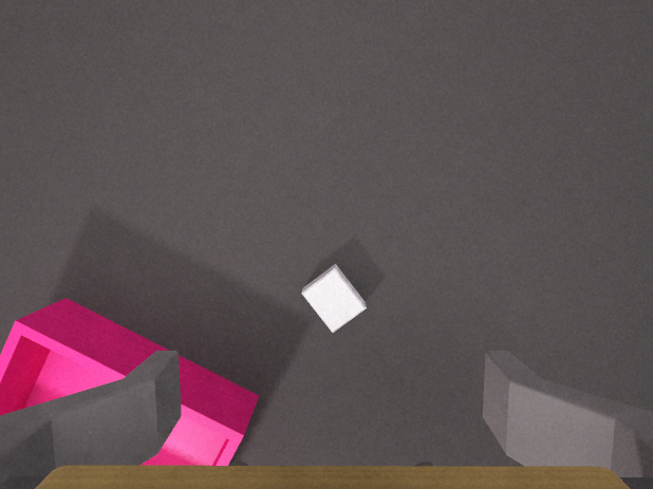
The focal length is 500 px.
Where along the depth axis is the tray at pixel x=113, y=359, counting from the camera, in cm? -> about 25.9 cm
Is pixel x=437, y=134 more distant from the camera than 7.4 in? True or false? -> true
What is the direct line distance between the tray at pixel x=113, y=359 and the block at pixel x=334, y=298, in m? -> about 0.119 m
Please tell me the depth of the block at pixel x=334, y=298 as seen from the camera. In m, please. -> about 0.273 m
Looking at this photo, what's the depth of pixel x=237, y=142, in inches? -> about 10.9 in
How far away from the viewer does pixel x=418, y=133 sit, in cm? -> about 27.3 cm
